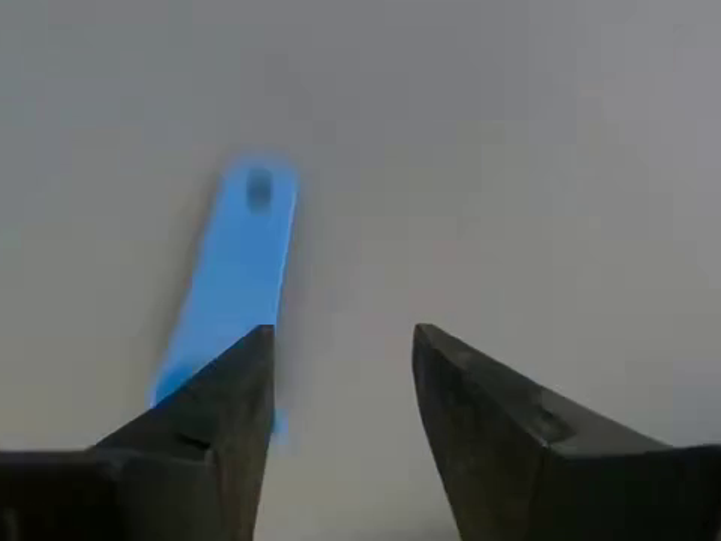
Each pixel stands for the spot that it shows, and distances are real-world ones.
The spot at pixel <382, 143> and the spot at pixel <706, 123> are 11.0 cm apart.
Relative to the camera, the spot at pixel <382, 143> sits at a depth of 18.6 cm.
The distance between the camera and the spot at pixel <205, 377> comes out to 7.6 cm.
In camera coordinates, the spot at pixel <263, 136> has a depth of 18.8 cm.
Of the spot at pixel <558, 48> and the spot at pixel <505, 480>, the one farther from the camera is the spot at pixel <558, 48>.
